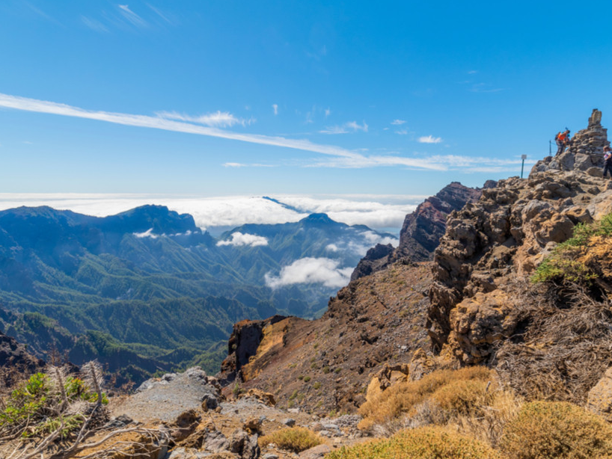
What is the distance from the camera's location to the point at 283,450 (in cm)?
688

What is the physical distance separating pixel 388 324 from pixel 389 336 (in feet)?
6.95

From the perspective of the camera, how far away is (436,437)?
13.6 feet

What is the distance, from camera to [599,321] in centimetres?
603

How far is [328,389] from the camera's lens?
21.6m

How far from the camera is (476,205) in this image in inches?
543

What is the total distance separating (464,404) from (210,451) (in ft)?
16.9

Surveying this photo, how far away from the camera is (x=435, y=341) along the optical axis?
12526mm

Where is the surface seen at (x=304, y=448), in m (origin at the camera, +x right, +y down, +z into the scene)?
(-0.01, 5.10, 7.02)

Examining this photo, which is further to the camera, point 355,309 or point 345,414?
point 355,309

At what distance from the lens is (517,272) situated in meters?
9.72

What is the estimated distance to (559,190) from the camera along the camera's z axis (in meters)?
12.4

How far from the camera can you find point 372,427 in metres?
8.42

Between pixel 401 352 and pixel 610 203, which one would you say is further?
pixel 401 352

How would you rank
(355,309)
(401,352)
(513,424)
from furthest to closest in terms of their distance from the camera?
1. (355,309)
2. (401,352)
3. (513,424)

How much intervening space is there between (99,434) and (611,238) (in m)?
11.3

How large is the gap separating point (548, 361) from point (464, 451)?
3.53 m

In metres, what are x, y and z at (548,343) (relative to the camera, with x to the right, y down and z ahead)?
(5.27, 2.51, 6.64)

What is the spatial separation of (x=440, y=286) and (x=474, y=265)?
153 centimetres

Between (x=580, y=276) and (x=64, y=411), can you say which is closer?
(x=64, y=411)

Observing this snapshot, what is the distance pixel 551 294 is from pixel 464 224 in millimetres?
5800

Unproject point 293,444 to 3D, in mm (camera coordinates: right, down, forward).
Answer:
(-273, 4995, 7031)

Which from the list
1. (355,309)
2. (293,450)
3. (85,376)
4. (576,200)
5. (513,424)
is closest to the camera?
(513,424)
